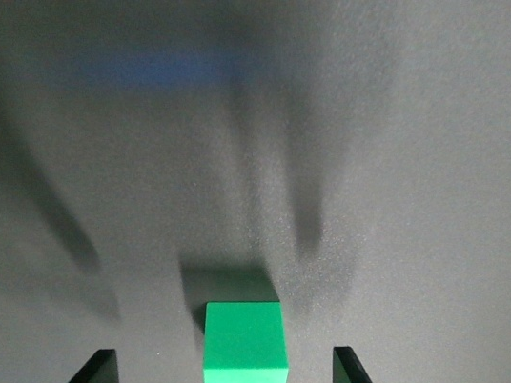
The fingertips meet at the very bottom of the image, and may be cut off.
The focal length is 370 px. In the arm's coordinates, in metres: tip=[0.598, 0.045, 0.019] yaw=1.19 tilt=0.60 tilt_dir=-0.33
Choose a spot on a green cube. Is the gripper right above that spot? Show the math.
Green cube: at (244, 353)
Going straight down, the gripper lands at: (226, 372)
Gap right in the picture ≈ 0.008 m
Gap up in the picture ≈ 0.017 m
Picture right, in the arm's axes = (cos(yaw), sin(yaw)) = (cos(1.19), sin(1.19)) = (0.372, 0.928)
Picture up, in the arm's axes = (-sin(yaw), cos(yaw)) = (-0.928, 0.372)
Move = gap right × picture right + gap up × picture up = 0.008 × (0.372, 0.928) + 0.017 × (-0.928, 0.372) = (-0.013, 0.014) m
New position = tip + move = (0.598, 0.045) + (-0.013, 0.014) = (0.585, 0.059) m
Length of the move = √((-0.013)² + 0.014²) = 0.019 m
Lined up (within 0.02 m)? 0.019 < 0.02, so yes
